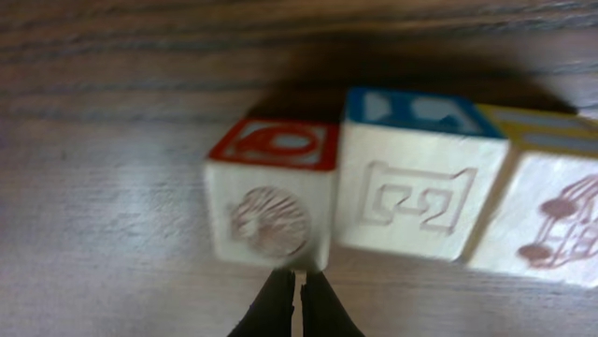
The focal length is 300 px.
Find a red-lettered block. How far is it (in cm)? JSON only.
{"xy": [271, 165], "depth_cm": 6.7}
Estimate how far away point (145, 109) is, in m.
0.099
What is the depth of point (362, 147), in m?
0.061
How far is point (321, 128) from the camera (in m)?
0.084
